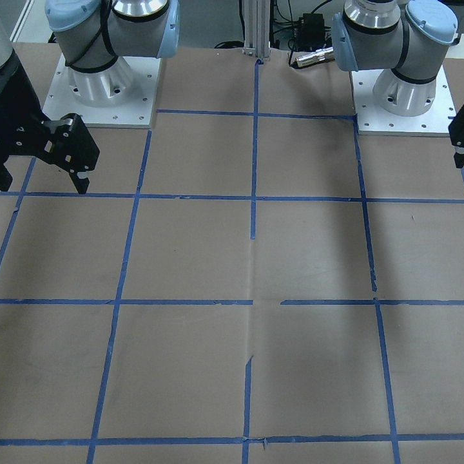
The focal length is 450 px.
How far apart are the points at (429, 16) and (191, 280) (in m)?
0.723
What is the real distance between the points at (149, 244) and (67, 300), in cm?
18.0
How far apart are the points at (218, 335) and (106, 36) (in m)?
0.644
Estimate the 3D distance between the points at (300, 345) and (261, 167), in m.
0.412
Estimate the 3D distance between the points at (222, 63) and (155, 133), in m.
0.283
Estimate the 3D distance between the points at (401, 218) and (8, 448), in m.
0.820
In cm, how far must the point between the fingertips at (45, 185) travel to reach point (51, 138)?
9.7
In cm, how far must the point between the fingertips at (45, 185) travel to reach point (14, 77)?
16.1
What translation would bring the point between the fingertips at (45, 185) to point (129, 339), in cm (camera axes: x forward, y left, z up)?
26.9, -0.5, -24.6
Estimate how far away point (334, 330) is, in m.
0.834
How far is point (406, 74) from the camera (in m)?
1.013
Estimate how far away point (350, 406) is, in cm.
76.8
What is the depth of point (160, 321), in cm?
82.7
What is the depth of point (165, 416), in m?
0.744
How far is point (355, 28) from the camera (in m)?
0.899
